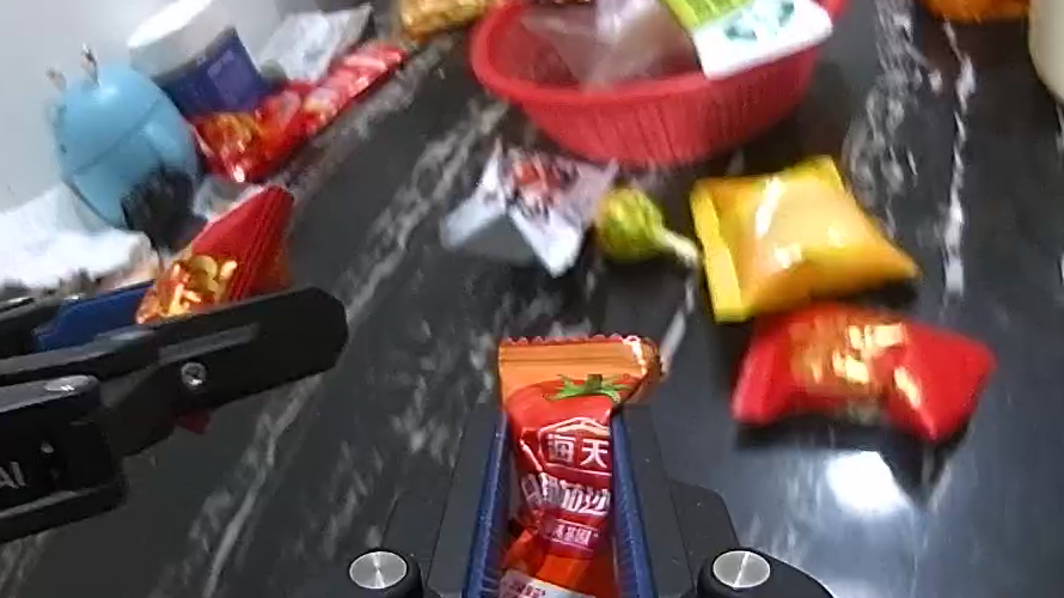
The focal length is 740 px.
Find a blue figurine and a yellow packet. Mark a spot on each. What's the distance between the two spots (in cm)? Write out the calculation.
Blue figurine: pixel (112, 136), depth ≈ 38.8 cm
Yellow packet: pixel (796, 238), depth ≈ 23.6 cm
Gap in the image plane ≈ 35.6 cm
Depth gap = 38.8 - 23.6 = 15.2 cm
Distance = sqrt(gap in the image plane^2 + depth gap^2) = sqrt(35.6^2 + 15.2^2) = 38.7 cm
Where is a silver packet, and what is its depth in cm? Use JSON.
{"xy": [519, 202], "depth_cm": 29.5}
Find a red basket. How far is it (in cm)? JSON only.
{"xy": [678, 111], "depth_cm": 28.8}
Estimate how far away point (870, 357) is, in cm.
20.3
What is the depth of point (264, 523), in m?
0.249
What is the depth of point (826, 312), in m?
0.228
